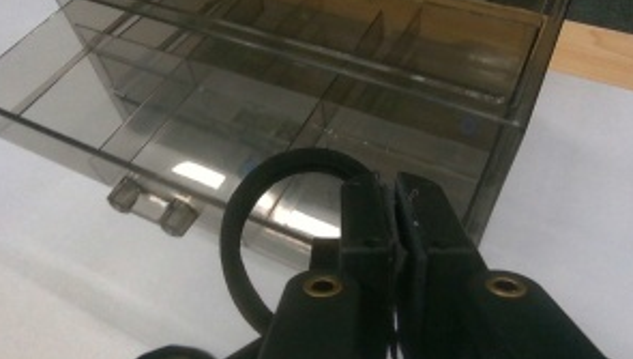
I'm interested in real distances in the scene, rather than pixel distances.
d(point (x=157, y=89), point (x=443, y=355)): 226mm.
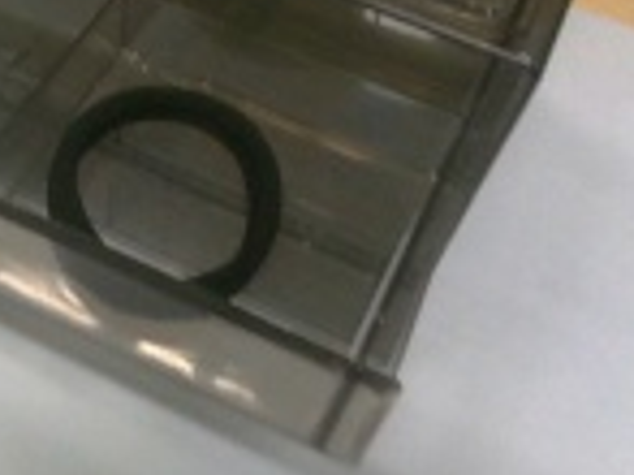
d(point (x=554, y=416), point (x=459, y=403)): 25mm.
